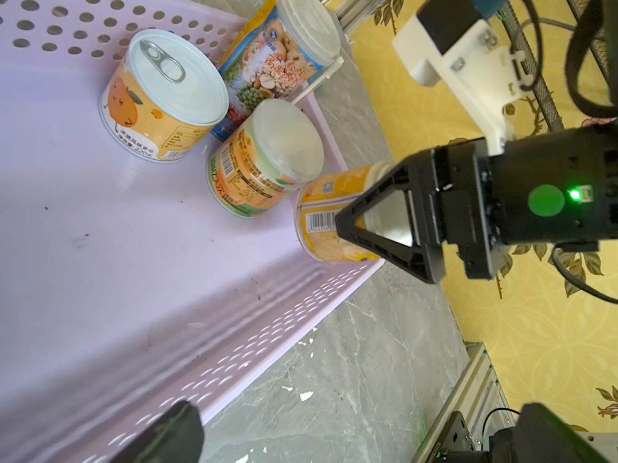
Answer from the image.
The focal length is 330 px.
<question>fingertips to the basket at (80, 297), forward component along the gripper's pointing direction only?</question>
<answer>roughly 4.3 inches</answer>
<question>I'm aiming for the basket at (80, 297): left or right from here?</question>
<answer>left</answer>
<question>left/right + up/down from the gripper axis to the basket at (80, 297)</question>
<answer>6.8 inches to the left and 1.7 inches down</answer>
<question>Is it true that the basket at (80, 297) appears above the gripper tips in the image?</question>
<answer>yes</answer>
